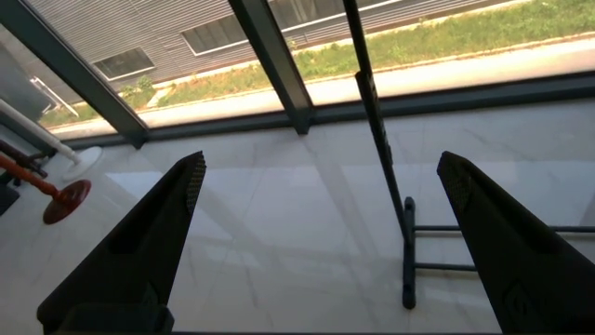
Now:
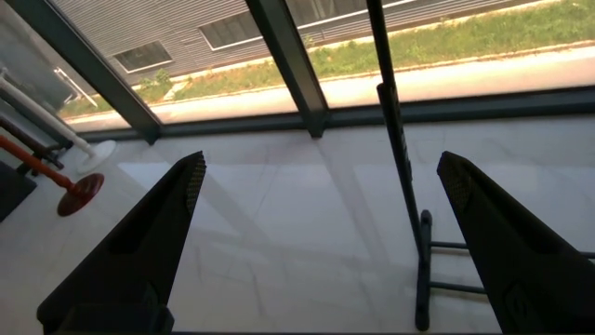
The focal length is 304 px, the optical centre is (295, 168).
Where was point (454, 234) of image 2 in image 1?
[437, 217]
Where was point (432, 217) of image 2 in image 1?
[415, 203]
